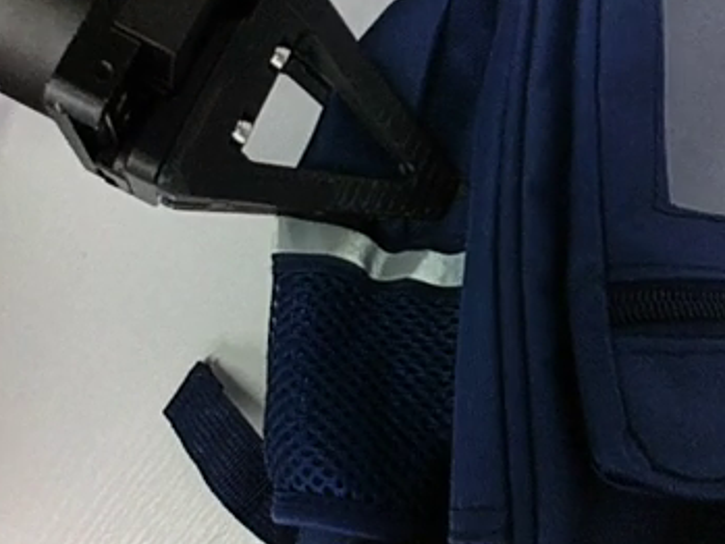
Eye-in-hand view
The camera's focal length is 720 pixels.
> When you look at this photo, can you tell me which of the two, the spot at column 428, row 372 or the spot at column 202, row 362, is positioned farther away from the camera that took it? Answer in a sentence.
Seen from the camera, of the spot at column 428, row 372 and the spot at column 202, row 362 the further one is the spot at column 202, row 362.
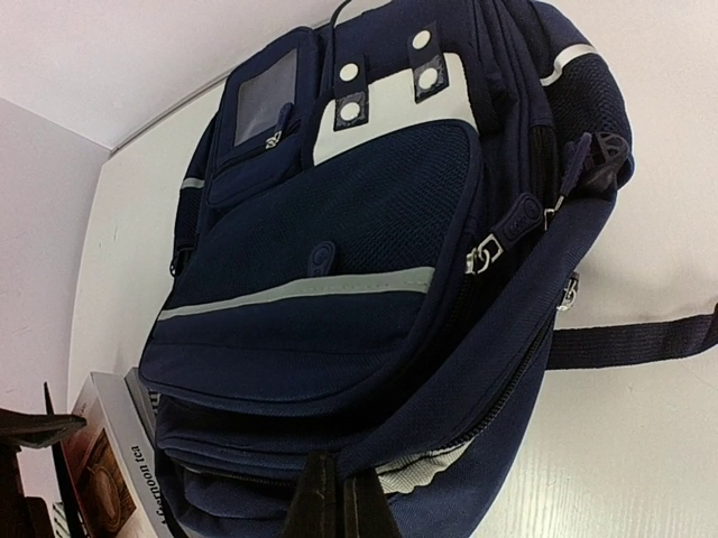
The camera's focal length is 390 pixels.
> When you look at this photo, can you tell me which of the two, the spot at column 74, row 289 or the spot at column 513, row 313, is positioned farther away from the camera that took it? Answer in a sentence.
Seen from the camera, of the spot at column 74, row 289 and the spot at column 513, row 313 the further one is the spot at column 74, row 289.
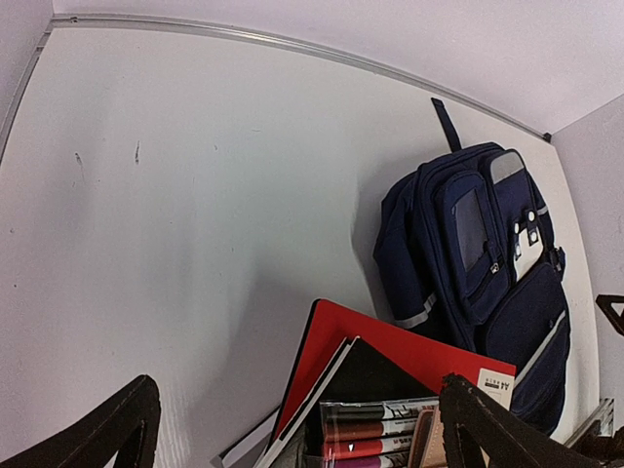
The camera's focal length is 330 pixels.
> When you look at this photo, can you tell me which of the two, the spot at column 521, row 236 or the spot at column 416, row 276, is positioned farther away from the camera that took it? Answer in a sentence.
Seen from the camera, of the spot at column 521, row 236 and the spot at column 416, row 276 the further one is the spot at column 521, row 236.
